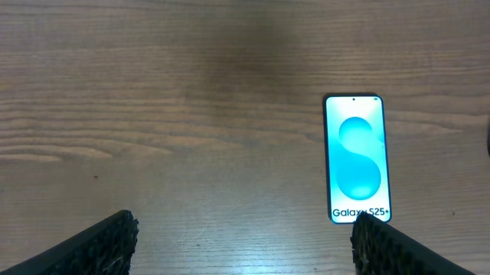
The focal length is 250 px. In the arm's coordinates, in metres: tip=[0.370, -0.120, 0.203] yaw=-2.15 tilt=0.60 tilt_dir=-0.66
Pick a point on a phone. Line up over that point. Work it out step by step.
Phone: at (356, 153)
Spot straight below the gripper: (235, 190)
Offset right in the image ≈ 0.146 m
Offset up in the image ≈ 0.047 m
Image right, in the arm's axes = (cos(yaw), sin(yaw)) = (cos(-2.15), sin(-2.15)) = (-0.547, -0.837)
Image up, in the arm's axes = (-sin(yaw), cos(yaw)) = (0.837, -0.547)
Move = offset right × image right + offset up × image up = 0.146 × (-0.547, -0.837) + 0.047 × (0.837, -0.547) = (-0.041, -0.148) m
Target = tip + move = (0.370, -0.120) + (-0.041, -0.148) = (0.329, -0.268) m
Length of the move = √((-0.041)² + (-0.148)²) = 0.154 m
Lined up before the move (within 0.02 m)? 0.154 ≥ 0.02, so no
